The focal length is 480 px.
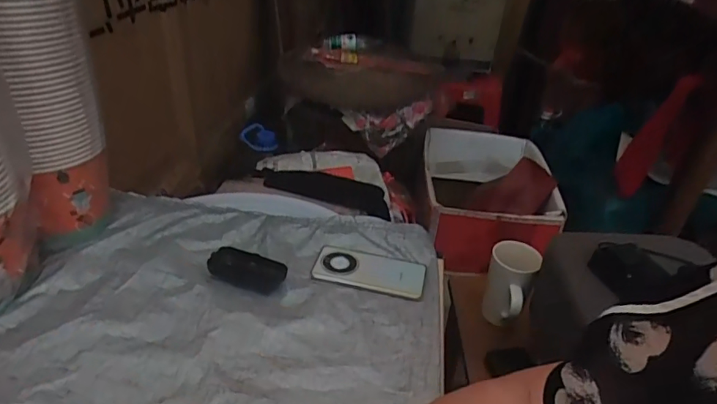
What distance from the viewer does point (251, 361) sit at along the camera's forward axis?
1.836 ft

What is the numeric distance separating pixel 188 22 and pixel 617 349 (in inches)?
43.45

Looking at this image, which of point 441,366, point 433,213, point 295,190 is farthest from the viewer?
point 433,213

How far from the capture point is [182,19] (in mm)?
1085

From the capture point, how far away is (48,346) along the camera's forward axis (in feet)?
1.800

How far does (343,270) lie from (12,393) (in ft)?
1.325

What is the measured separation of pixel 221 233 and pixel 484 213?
78.2 cm

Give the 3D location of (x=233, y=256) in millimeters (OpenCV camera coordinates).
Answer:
(-179, 77, 685)

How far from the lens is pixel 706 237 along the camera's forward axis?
63.45 inches

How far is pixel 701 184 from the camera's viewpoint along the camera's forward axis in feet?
5.395

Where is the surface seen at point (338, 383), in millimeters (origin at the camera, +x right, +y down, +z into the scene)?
(-23, 206, 545)

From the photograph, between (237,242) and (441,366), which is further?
(237,242)

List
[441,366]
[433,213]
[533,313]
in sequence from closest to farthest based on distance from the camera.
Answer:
1. [441,366]
2. [533,313]
3. [433,213]

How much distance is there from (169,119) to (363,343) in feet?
2.496

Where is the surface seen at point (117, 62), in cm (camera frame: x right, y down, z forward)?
(-47.9, -27.7, 95.4)

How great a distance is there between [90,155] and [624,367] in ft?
2.182

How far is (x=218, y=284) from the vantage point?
658mm

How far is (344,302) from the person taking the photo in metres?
0.651

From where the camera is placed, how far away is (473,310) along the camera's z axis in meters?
0.902

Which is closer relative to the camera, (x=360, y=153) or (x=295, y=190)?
(x=295, y=190)

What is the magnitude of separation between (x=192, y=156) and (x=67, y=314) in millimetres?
668

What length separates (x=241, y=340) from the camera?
57.6 cm
